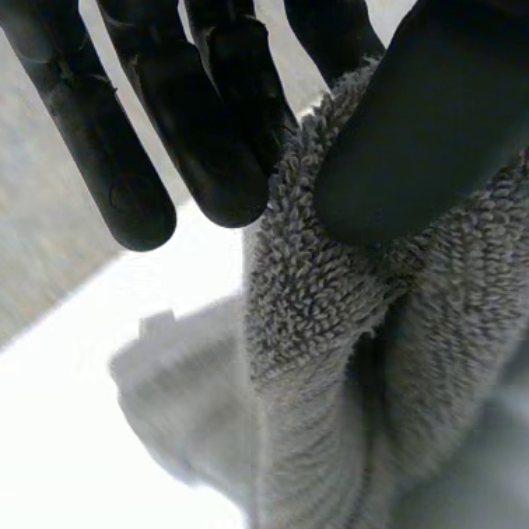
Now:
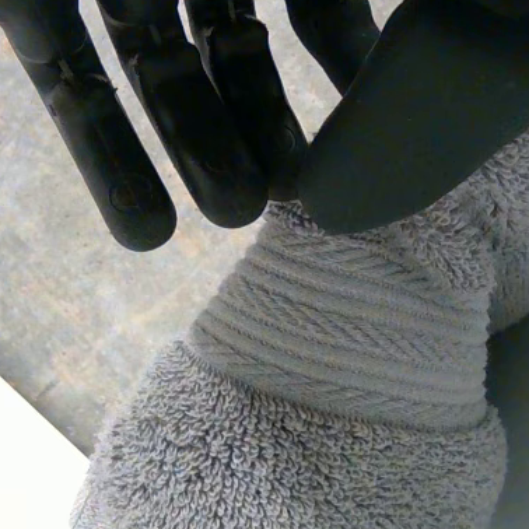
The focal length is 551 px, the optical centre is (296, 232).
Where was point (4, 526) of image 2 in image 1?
out of view
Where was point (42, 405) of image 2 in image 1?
out of view
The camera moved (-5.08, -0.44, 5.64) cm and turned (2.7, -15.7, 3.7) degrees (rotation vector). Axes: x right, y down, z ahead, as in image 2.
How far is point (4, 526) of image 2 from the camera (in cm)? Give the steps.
In image 1: out of view, so can't triangulate
Depth by eye ≈ 56.8 cm
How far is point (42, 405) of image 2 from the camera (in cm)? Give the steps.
In image 1: out of view, so can't triangulate
Depth by eye ≈ 63.2 cm
